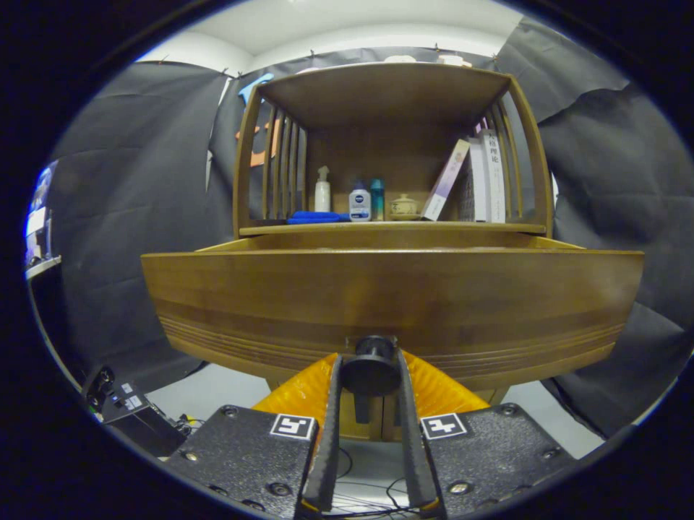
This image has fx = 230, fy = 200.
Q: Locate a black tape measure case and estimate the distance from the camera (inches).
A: No black tape measure case in this image.
Q: Where in the image can you see the blue cloth?
A: (316, 216)
Q: At which pixel can you see the small pot, and how far away, in inches?
A: (403, 206), 22.8 in
